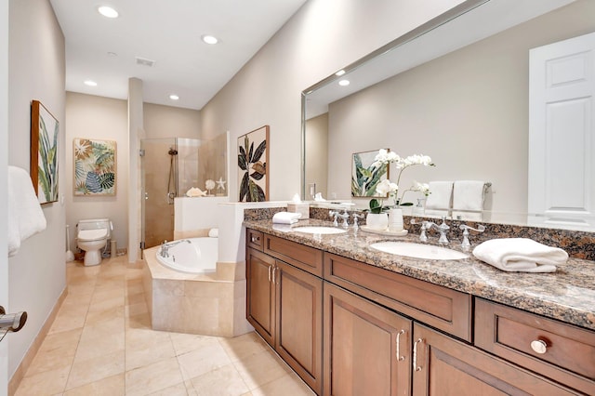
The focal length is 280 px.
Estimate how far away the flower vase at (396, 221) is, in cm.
155.2
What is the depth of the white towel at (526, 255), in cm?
82.7
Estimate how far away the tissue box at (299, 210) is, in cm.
229.7
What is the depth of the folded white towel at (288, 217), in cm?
199.5
